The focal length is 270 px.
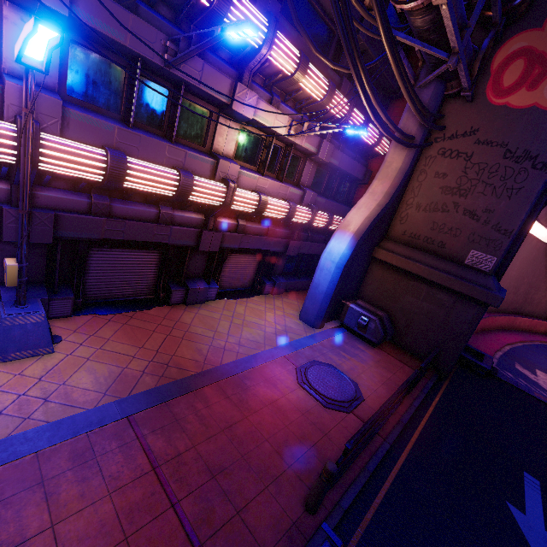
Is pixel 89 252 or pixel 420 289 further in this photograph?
pixel 420 289

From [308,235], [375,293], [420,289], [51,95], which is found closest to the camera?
[51,95]

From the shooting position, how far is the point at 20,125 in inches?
204

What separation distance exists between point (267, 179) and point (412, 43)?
623 centimetres

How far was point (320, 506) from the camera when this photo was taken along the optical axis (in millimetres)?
5051

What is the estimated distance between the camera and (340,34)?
6.18m

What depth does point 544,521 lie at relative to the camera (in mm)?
6477

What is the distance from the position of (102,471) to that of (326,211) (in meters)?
13.0

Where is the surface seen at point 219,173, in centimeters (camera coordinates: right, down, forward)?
(-180, -333, 908)

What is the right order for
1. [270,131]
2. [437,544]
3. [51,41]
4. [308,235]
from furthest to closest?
[308,235] > [270,131] > [437,544] > [51,41]

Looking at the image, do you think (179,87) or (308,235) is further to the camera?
(308,235)

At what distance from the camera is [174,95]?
7.75 meters

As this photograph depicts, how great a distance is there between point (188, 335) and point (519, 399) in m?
14.4

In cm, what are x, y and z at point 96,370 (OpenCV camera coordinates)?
(-413, 226, 636)

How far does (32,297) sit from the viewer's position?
6.93m

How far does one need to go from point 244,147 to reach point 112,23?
198 inches

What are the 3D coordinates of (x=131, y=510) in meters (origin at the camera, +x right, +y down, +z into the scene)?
(-2.16, 3.60, 4.15)

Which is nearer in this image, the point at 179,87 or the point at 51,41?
the point at 51,41

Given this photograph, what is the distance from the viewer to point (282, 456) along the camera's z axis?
576 centimetres

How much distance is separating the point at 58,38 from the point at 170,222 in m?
5.55

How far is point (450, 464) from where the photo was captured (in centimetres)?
727

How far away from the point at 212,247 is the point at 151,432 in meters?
6.29

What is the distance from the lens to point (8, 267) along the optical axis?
5.51m
